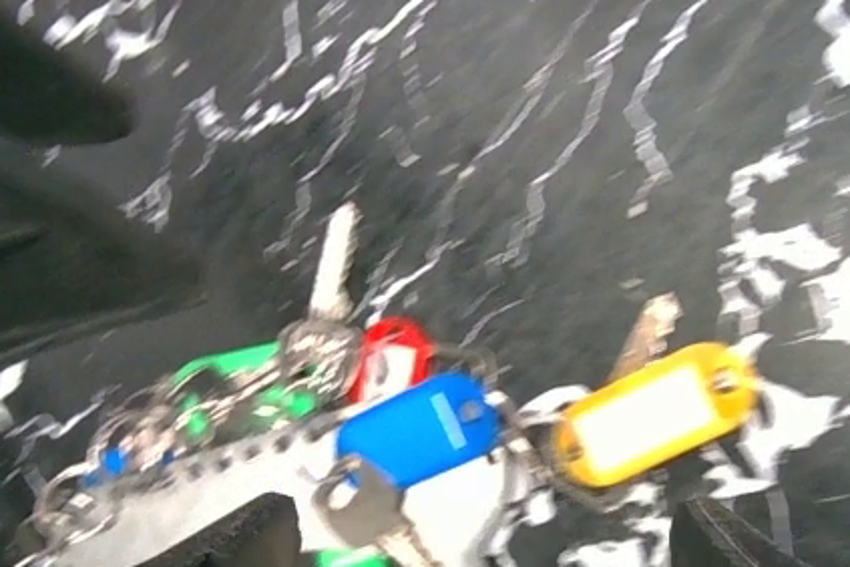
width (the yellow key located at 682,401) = 2.2 centimetres
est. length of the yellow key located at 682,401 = 5.0 centimetres
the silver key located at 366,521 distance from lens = 22.6 centimetres
